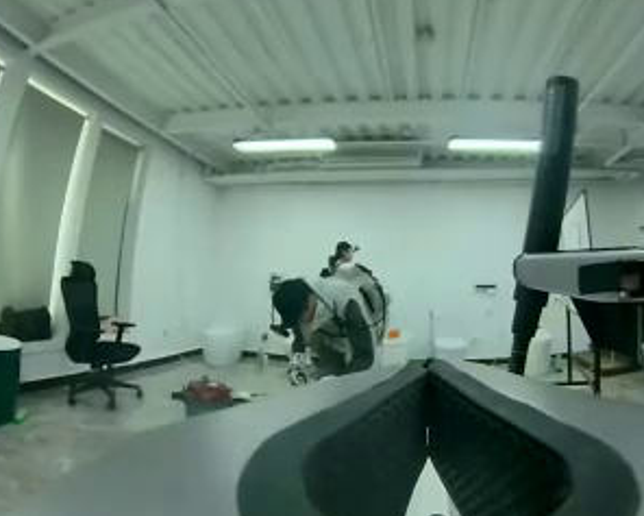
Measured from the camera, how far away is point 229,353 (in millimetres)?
4439

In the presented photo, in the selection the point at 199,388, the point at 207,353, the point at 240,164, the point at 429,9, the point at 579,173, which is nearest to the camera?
the point at 429,9

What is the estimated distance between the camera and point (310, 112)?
321.8 cm

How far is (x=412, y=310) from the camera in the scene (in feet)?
14.016

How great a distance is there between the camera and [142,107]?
3405 mm

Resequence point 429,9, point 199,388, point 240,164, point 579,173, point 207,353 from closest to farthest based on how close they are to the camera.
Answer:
point 429,9, point 199,388, point 579,173, point 207,353, point 240,164

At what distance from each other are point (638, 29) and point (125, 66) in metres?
4.461

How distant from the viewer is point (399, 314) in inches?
169.86

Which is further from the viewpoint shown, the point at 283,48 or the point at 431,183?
the point at 431,183

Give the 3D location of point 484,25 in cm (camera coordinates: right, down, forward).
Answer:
(107.6, -165.0, 175.7)

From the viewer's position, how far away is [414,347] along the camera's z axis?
4241mm

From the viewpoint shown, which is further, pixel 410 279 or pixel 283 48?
pixel 410 279

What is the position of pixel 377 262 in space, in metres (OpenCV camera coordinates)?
(0.734, 0.068, 4.428)

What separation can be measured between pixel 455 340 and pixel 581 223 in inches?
87.76

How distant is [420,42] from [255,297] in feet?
12.917

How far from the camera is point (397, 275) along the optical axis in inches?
171.04

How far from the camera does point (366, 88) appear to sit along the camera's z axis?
285.5 centimetres

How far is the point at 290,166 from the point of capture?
465.8 centimetres

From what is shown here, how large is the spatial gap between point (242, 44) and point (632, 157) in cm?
486.0

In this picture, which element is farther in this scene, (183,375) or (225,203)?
(225,203)

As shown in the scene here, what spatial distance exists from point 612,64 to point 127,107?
15.588 feet

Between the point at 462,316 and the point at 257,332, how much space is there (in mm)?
2832

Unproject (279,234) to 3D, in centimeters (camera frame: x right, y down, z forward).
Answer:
(-61.5, -33.6, 486.7)
